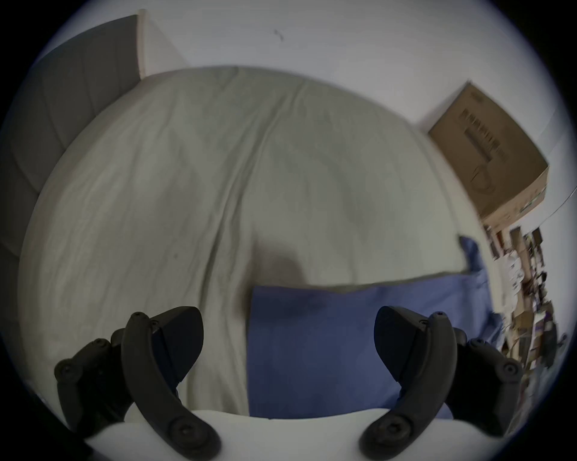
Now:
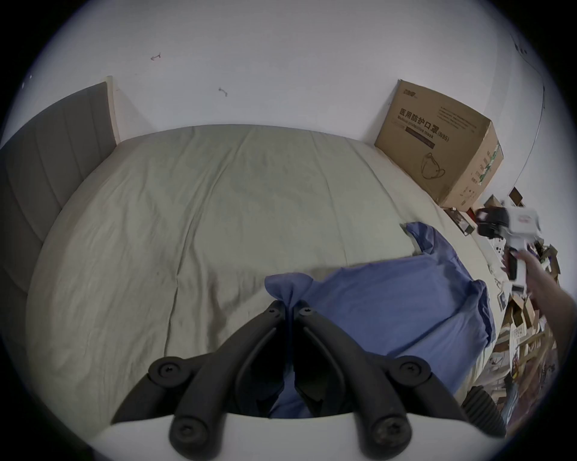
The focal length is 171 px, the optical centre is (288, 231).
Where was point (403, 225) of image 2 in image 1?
[458, 237]
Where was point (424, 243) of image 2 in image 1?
[474, 263]
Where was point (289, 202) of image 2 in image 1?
[363, 179]
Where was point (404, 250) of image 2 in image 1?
[456, 265]
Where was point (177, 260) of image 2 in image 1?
[209, 238]
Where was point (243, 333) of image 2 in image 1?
on the gripper
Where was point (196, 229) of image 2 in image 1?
[242, 191]
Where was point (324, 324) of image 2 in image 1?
on the gripper
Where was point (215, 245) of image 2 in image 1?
[270, 221]
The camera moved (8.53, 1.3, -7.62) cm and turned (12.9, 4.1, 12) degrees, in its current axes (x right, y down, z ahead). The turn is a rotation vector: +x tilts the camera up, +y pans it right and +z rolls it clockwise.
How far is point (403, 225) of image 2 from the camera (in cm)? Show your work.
Same point in image 1: (458, 237)
Lens distortion: too large to triangulate
Depth by eye ≈ 38.6 cm
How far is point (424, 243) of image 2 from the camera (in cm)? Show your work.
Same point in image 1: (474, 263)
Lens distortion: too large to triangulate
Depth by eye ≈ 33.7 cm
